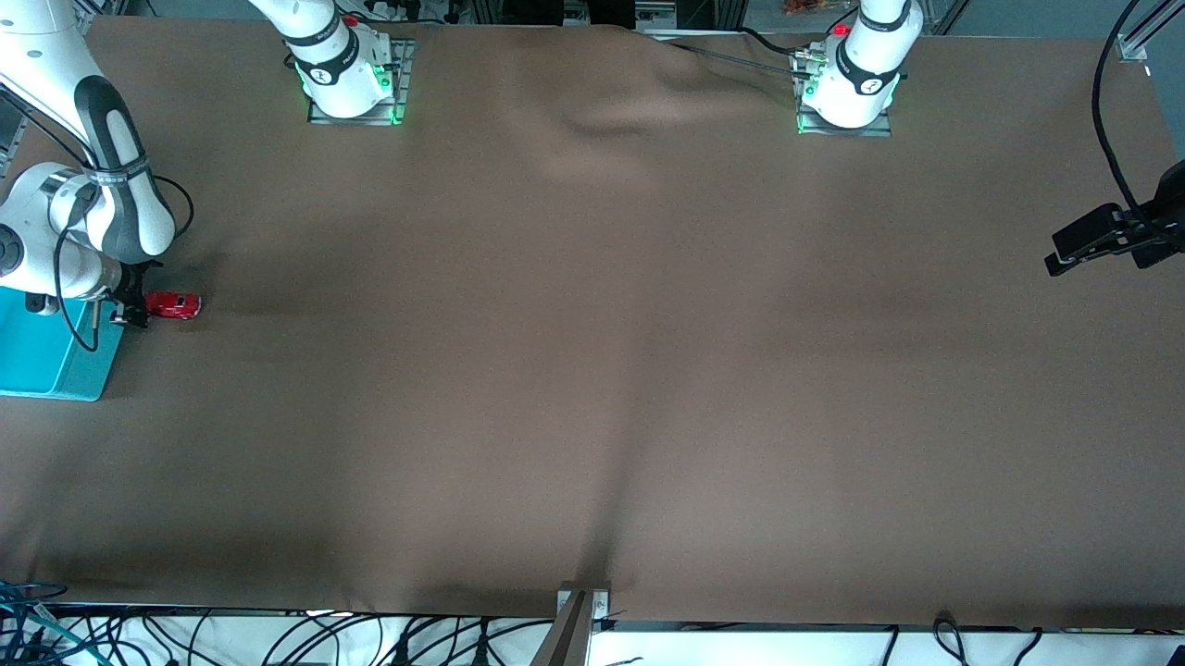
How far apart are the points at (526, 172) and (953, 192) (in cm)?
84.7
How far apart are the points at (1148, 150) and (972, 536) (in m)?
0.910
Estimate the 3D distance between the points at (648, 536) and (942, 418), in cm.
55.7
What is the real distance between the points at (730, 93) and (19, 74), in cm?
111.5
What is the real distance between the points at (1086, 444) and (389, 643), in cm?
121.2
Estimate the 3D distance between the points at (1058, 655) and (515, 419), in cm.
94.5
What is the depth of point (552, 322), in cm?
111.1
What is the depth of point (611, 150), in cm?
121.3
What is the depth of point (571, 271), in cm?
114.6
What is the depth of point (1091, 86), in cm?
128.7
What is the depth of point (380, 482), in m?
1.017
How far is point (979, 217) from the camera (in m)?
1.179
